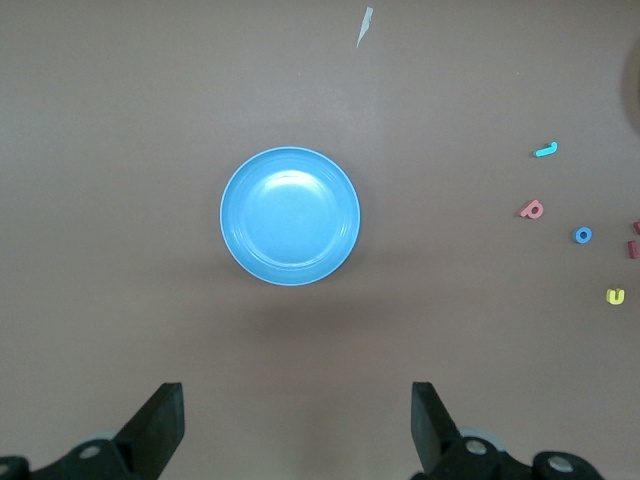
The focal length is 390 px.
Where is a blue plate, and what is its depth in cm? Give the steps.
Location: (290, 209)
Opposite edges: (220, 216), (359, 216)
Apparent span = 359 - 220 = 139 px
Physical span: about 19.6 cm
Distance from the camera = focal length * physical span / apparent span = 390 * 19.6 / 139 = 55.0 cm
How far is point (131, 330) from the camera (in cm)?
59.3
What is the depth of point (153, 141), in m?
0.545
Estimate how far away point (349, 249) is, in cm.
56.2
